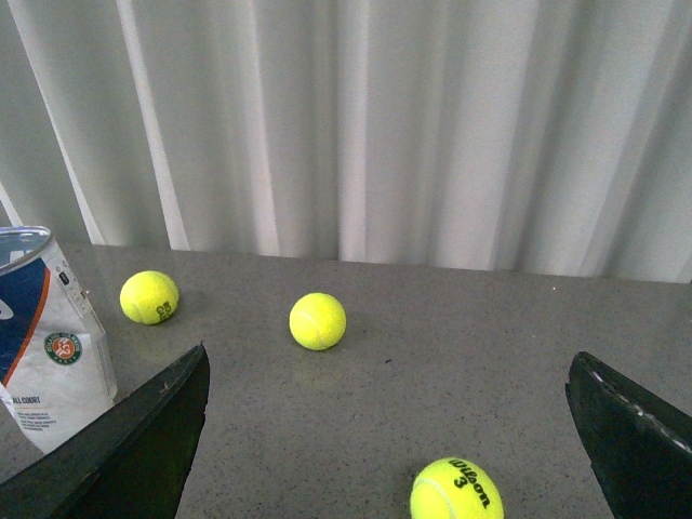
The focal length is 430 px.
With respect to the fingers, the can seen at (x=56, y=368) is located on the left.
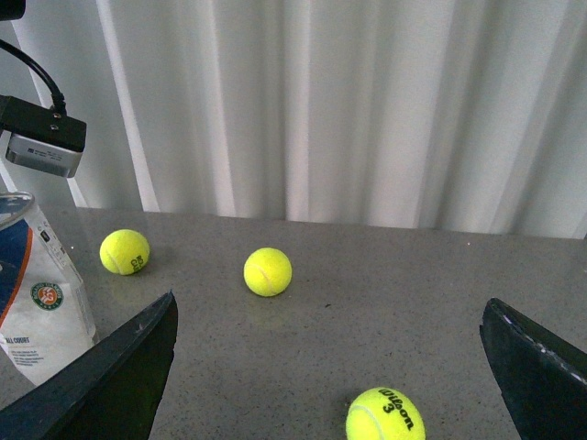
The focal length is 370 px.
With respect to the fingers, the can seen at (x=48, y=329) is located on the left.
